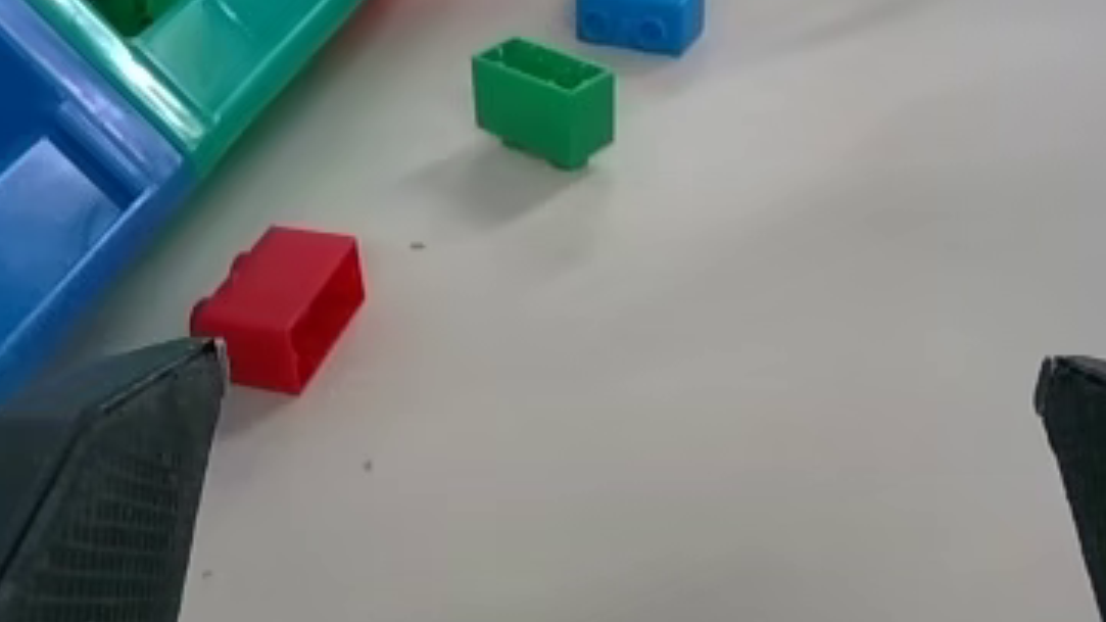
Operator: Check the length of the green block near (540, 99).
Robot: 1.5 in.
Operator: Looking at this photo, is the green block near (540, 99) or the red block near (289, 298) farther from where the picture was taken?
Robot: The green block.
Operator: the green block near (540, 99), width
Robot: 1.0 in.
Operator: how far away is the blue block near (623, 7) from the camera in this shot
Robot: 13.1 in.
